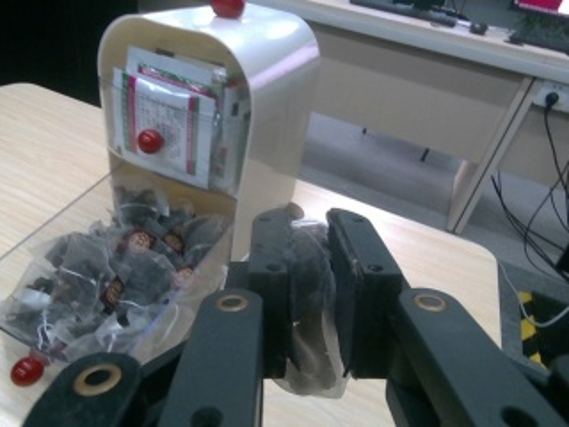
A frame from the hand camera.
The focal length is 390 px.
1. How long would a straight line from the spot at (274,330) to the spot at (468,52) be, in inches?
Straight line: 58.9 in.
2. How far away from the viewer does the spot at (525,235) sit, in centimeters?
170.9 cm, roughly.
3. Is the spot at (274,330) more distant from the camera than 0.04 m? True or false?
true
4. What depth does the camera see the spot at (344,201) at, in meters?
Its depth is about 0.503 m.
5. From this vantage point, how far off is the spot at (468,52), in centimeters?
Estimated at 131.6 cm.
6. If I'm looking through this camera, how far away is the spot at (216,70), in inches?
Looks like 10.3 in.
